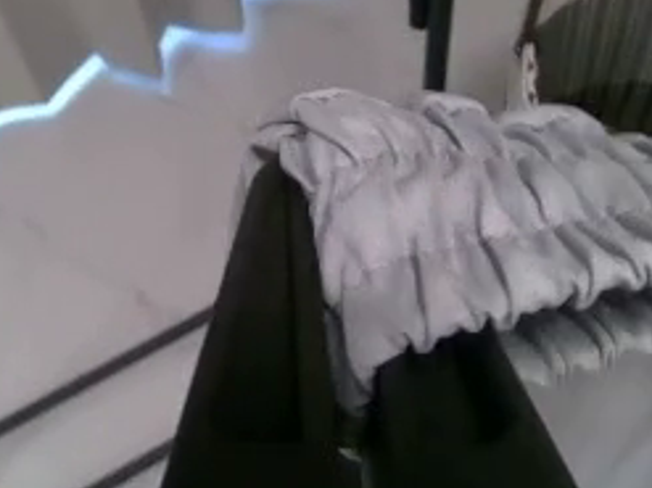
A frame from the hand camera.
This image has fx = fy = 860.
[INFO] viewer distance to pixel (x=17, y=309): 48in.
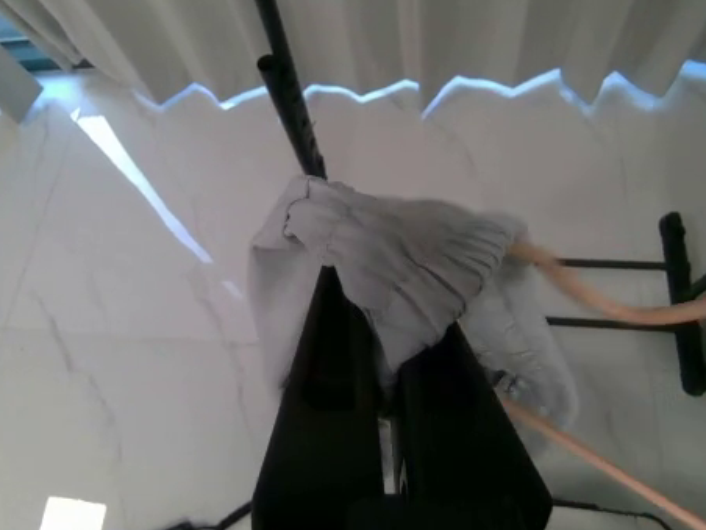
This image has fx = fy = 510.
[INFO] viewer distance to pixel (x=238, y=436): 45in.
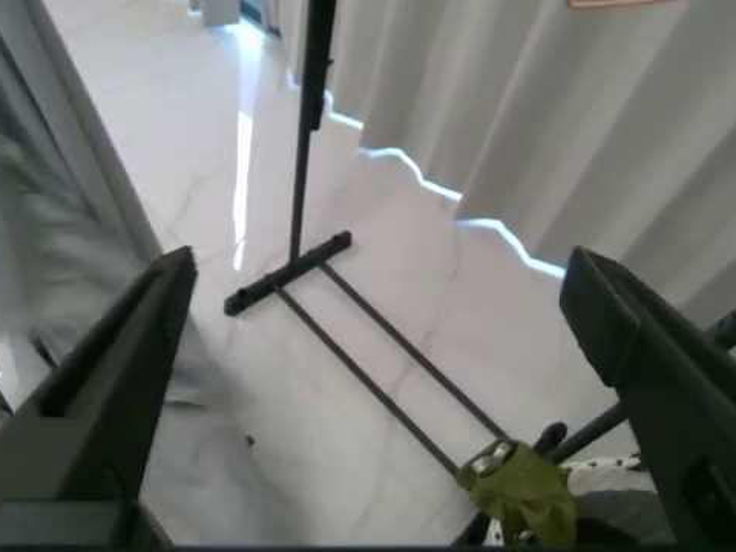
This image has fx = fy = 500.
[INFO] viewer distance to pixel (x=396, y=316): 50in.
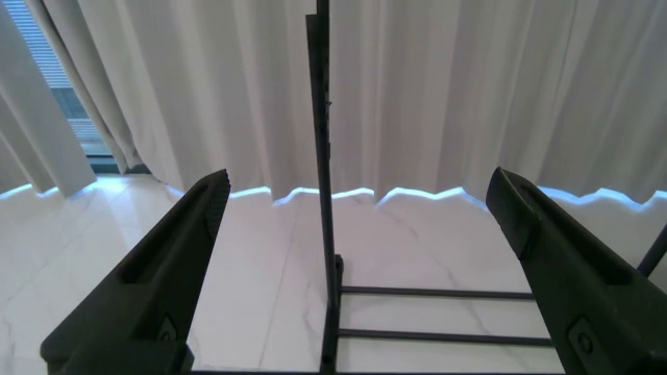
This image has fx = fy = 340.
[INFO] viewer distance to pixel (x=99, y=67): 49in.
